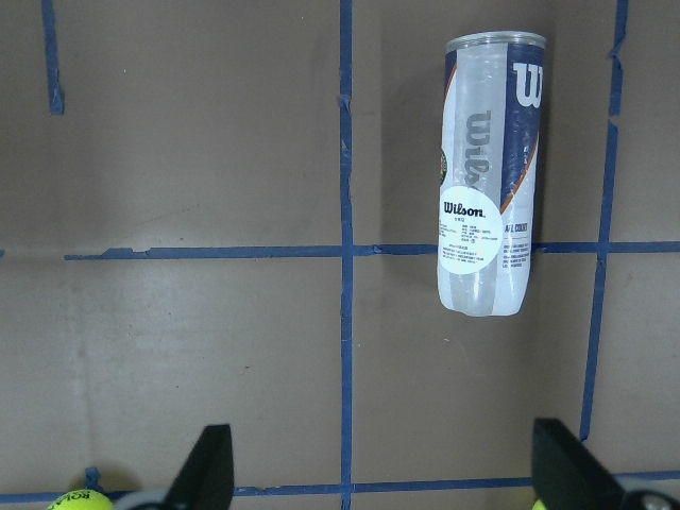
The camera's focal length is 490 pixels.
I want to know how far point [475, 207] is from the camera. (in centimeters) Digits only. 37.9
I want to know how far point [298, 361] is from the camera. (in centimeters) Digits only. 46.3
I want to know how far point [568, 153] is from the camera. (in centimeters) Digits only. 44.3
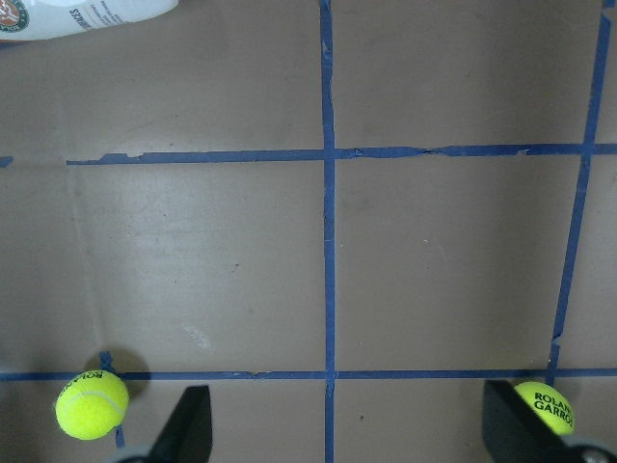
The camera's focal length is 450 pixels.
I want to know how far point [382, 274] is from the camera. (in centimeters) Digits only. 45.2
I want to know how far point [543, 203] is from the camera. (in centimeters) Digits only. 42.8
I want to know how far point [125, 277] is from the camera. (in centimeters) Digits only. 45.8
